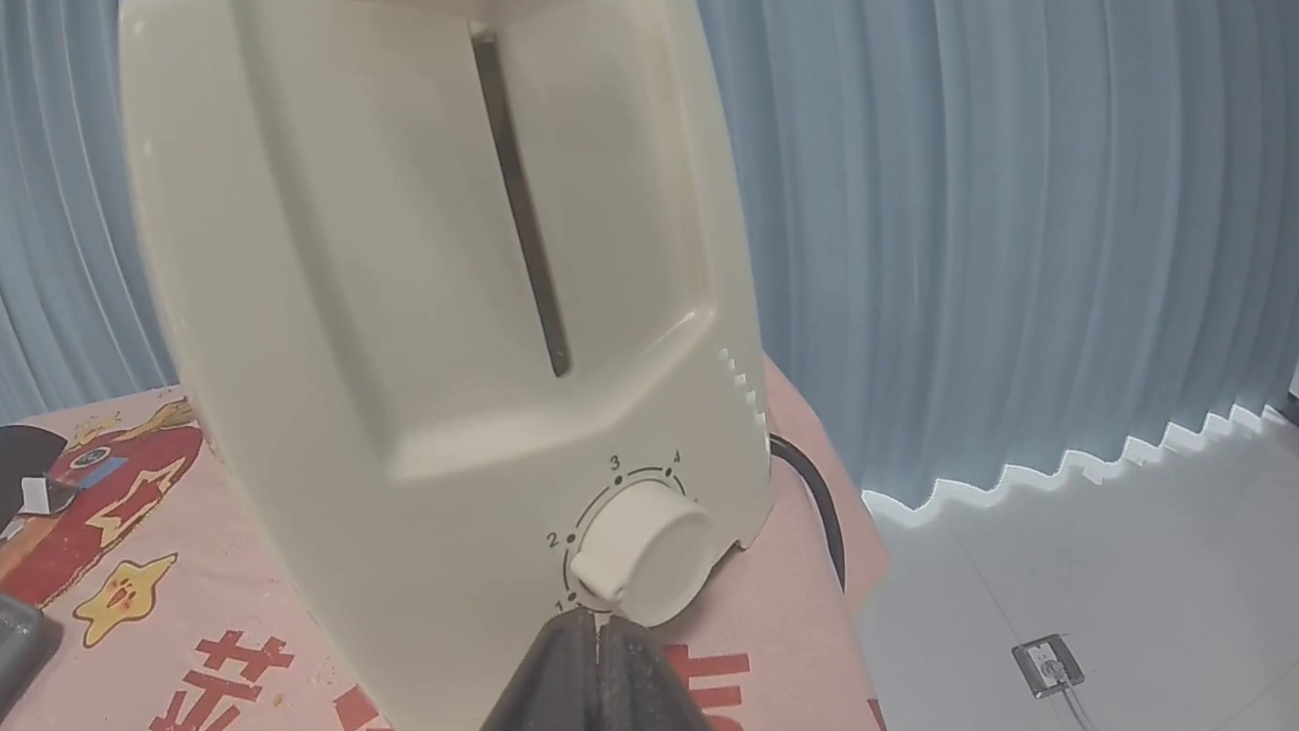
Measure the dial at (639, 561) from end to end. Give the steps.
Real size: about 2.8 cm
Edge pixels: (607, 611), (684, 495)
Size in pixels = sqrt((684 - 607)^2 + (611 - 495)^2) = 139 px
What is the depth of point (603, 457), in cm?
9.5
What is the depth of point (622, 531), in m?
0.091
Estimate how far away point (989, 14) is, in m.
0.583
